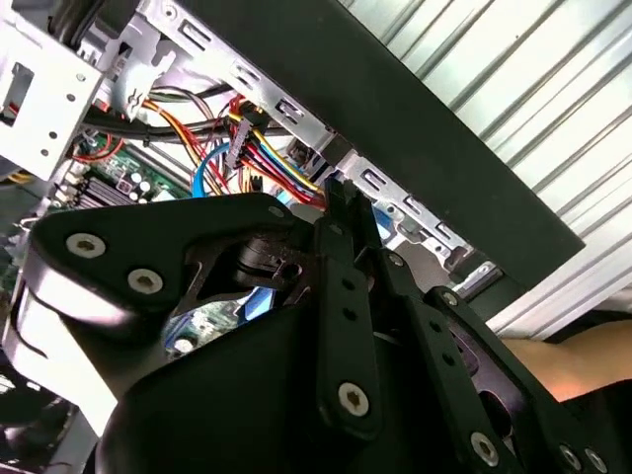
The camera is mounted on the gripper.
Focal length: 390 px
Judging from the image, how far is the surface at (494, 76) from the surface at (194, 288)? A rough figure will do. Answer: 313 mm
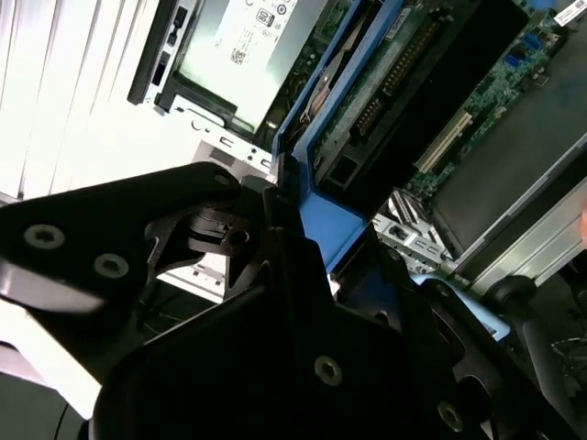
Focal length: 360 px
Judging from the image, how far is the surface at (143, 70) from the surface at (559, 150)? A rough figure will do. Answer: 352 mm
